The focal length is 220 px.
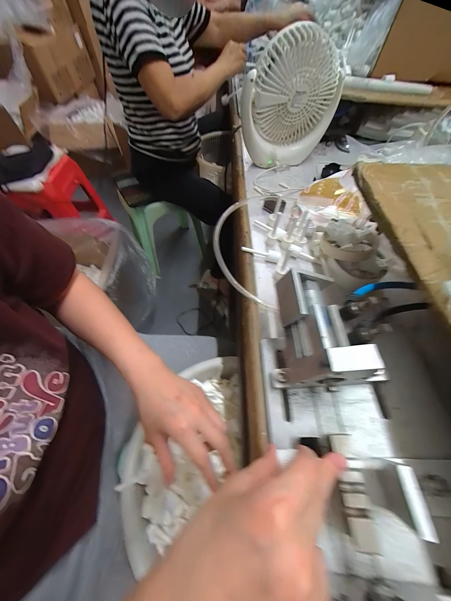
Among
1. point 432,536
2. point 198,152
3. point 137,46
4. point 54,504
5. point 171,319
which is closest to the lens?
point 432,536

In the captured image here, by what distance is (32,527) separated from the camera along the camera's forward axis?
265 mm

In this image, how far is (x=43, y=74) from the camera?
1588 millimetres

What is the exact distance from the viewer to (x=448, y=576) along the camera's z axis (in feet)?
0.504

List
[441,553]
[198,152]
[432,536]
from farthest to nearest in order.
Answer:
[198,152]
[441,553]
[432,536]

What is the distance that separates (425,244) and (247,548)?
27.1 cm

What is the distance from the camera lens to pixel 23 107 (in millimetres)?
1388

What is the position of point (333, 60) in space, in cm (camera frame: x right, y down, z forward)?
(20.1, -44.6, 40.3)

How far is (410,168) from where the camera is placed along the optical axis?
0.281 metres

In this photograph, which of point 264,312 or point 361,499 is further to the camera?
point 264,312

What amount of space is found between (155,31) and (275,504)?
2.862 feet

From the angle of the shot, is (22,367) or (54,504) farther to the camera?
(54,504)

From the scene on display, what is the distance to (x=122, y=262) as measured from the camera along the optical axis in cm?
71.3

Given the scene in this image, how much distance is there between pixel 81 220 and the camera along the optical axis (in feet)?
2.473

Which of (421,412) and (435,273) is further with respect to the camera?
(421,412)

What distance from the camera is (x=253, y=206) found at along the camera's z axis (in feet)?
1.490

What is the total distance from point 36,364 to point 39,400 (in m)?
0.037

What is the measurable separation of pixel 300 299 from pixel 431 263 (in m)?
0.116

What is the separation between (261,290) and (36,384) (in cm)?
29.5

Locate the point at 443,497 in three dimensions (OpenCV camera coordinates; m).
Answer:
(0.168, 0.152, 0.167)

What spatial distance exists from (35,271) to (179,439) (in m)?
0.233

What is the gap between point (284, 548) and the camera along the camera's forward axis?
10.3 cm

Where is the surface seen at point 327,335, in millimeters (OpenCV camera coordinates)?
(94, 32, 200)
